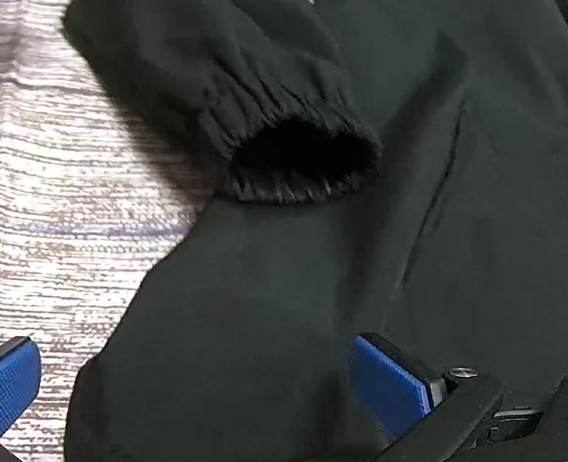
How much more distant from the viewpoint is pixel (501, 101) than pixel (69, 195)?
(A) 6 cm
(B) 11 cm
(B)
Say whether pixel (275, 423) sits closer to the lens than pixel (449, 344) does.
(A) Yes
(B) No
(A)
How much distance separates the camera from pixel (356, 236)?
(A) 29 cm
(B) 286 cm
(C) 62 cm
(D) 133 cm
(A)
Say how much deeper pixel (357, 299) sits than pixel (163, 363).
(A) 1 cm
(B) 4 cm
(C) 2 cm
(B)
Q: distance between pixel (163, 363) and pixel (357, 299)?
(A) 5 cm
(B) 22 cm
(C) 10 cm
(C)
